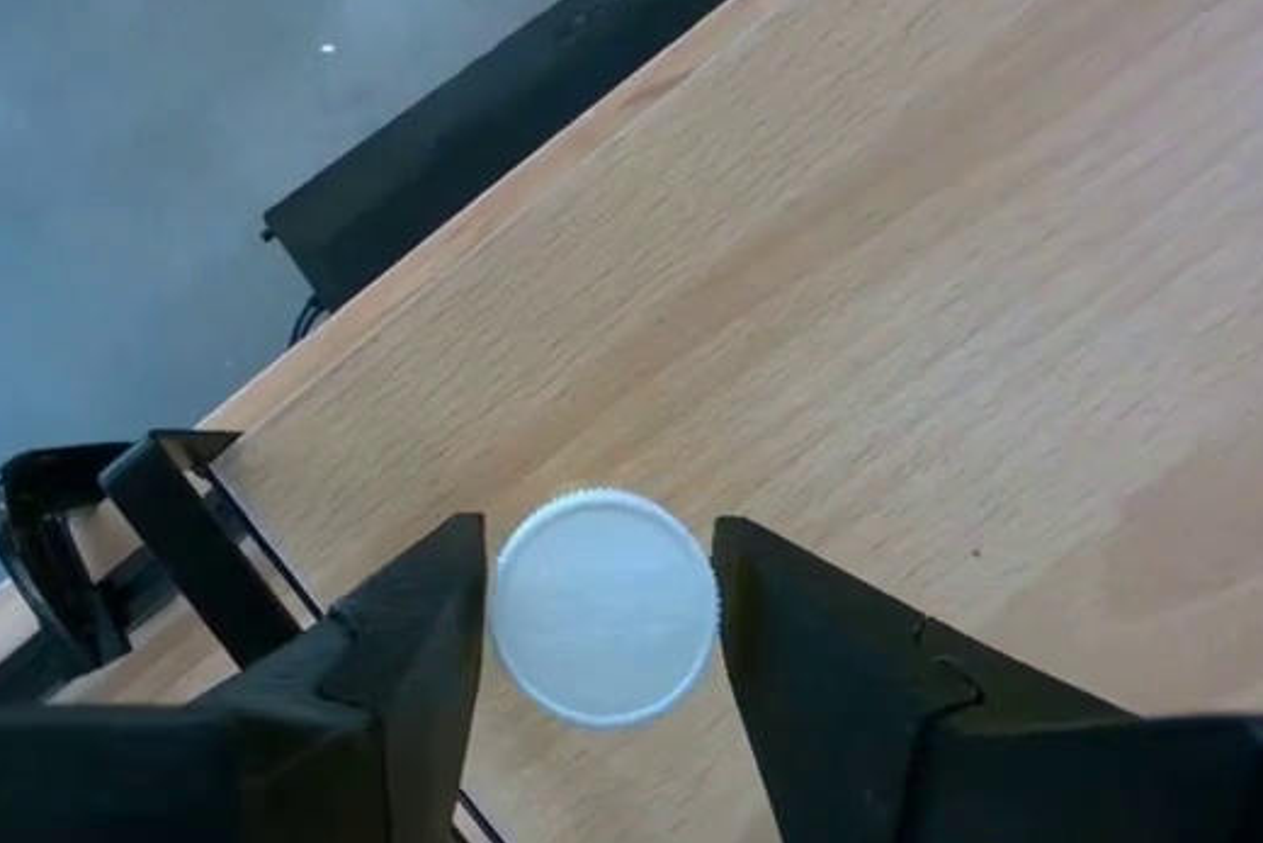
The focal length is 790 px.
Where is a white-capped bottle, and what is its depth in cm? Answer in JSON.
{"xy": [605, 603], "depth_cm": 9.2}
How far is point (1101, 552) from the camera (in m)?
0.145
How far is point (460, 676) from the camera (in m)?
0.084
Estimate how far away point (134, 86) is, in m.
1.152
